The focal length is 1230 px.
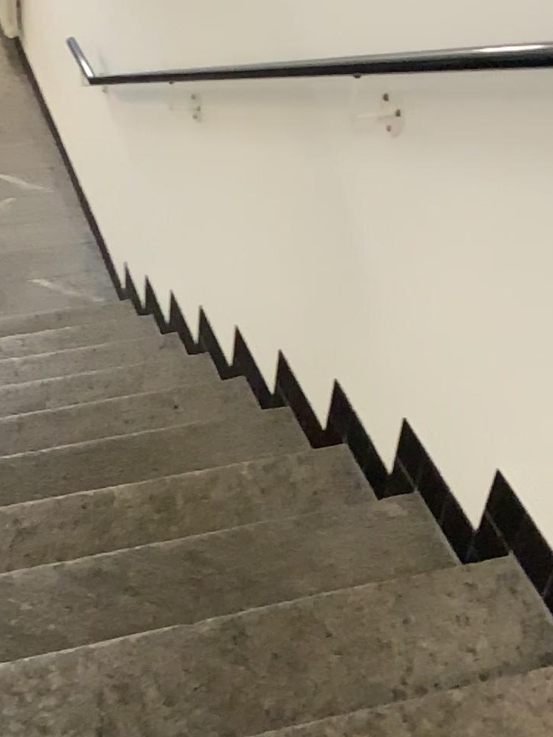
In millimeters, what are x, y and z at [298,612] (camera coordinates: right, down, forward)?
(34, 385, 1939)

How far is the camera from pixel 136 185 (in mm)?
4233

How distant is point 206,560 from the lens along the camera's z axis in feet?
7.20

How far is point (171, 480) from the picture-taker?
262 cm

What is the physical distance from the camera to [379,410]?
2.55 m

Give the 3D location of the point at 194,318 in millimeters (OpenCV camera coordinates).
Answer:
(-251, -154, 3743)

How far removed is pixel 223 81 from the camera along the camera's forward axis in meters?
3.17

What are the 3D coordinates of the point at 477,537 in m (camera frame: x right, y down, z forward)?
(0.34, 0.29, 2.13)

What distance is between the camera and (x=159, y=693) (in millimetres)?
1751

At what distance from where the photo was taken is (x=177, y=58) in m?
3.52

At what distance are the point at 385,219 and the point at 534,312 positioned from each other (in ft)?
1.82

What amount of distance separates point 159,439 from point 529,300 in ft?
4.09

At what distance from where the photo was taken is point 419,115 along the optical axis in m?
2.15

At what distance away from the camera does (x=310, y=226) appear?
2.76m
